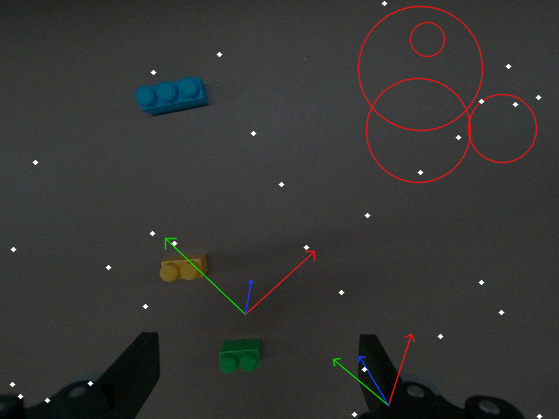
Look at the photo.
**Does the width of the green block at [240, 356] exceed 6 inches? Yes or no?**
No.

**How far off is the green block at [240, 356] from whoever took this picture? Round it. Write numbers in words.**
Twenty-one inches.

